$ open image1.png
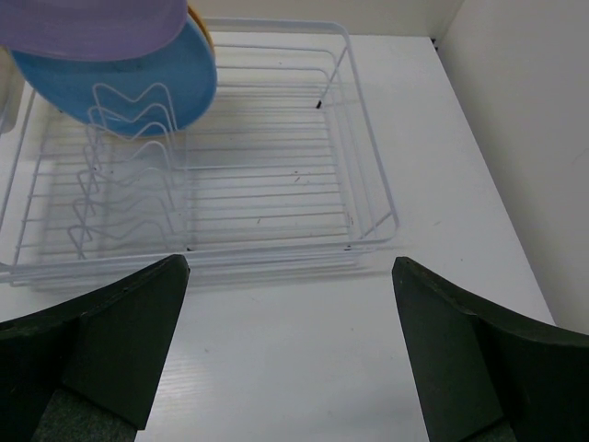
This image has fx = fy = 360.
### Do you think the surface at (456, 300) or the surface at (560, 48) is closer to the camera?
the surface at (456, 300)

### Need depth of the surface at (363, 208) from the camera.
0.479 m

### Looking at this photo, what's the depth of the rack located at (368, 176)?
0.504 m

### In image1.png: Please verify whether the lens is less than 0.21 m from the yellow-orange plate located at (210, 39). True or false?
false

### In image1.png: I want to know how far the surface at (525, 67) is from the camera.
0.489 m

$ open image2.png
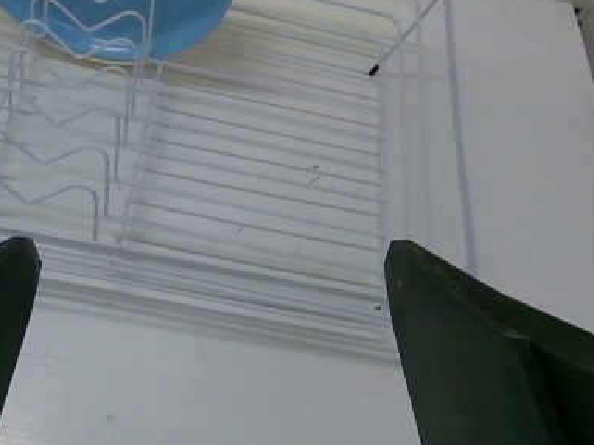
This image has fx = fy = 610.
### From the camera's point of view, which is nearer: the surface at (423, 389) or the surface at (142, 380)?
the surface at (423, 389)

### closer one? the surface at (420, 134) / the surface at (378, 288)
the surface at (378, 288)

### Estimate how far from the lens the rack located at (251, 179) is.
0.485 m

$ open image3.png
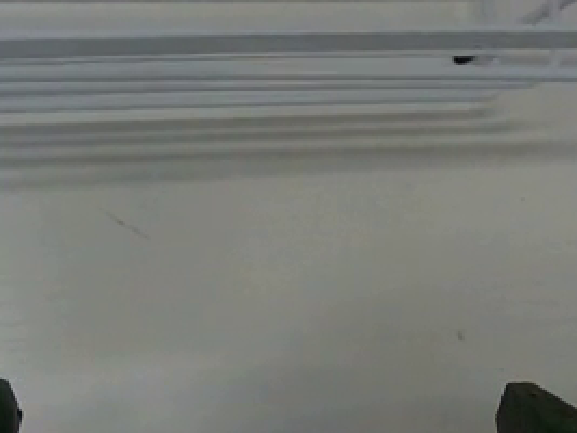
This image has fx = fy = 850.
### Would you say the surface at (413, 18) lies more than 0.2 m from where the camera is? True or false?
true

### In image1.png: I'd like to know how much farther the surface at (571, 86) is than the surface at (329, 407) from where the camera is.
0.059 m

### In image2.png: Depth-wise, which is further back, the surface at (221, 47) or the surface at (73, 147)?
the surface at (221, 47)

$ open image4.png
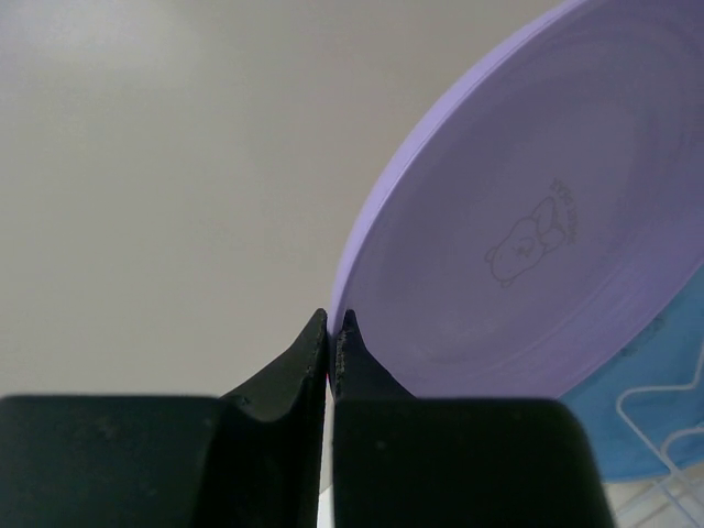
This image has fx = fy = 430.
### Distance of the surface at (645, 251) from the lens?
0.192 m

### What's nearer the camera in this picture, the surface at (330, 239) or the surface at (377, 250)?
the surface at (377, 250)

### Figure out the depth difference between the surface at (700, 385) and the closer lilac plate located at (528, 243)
0.085 m

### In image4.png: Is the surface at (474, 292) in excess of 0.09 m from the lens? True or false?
true

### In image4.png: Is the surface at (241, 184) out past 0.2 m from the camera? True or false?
true

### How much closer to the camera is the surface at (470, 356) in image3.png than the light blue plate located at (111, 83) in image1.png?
0.125 m

